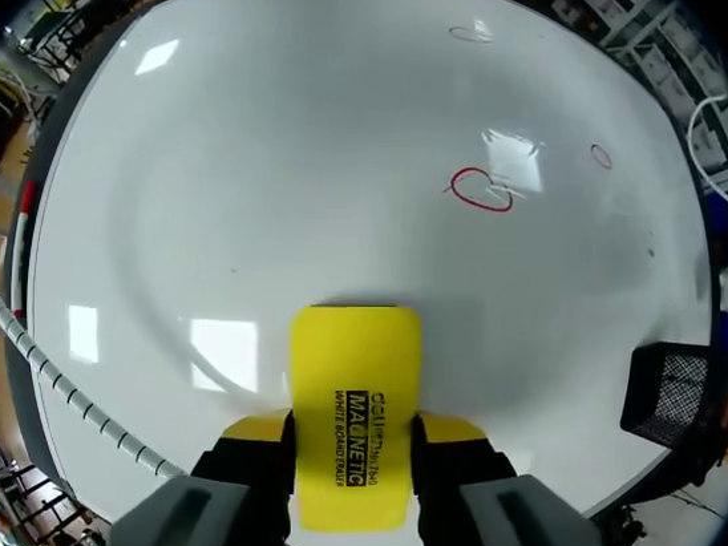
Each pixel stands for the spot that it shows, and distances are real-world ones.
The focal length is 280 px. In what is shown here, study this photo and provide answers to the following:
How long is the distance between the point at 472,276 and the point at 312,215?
0.08 meters

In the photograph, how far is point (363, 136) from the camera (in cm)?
13.9

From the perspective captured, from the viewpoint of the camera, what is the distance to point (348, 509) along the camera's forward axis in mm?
84

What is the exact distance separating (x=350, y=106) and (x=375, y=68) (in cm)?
4.1

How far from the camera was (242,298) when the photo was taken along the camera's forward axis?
0.407 ft

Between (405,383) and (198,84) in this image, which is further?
(198,84)

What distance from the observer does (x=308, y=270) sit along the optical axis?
128 millimetres

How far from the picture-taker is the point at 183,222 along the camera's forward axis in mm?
126

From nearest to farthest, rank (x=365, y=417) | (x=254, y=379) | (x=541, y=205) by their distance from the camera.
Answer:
(x=365, y=417), (x=254, y=379), (x=541, y=205)

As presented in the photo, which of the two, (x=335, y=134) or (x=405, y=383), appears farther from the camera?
(x=335, y=134)

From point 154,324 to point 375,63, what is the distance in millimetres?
207

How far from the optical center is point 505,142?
0.15 meters

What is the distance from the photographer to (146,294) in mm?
120

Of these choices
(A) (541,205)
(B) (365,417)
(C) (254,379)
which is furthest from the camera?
(A) (541,205)

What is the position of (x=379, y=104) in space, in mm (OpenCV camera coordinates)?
(10, -99, 143)

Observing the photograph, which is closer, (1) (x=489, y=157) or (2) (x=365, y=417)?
(2) (x=365, y=417)

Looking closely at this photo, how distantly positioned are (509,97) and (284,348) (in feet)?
0.72

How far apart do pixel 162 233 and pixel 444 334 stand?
0.16 meters

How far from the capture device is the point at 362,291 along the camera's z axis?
12.9cm

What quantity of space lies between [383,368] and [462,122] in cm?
14.6

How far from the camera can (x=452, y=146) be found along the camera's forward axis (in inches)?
5.62

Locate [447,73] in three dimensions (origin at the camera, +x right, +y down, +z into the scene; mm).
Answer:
(58, -138, 151)

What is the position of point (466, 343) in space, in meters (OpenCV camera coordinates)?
(0.051, 0.034, 0.130)
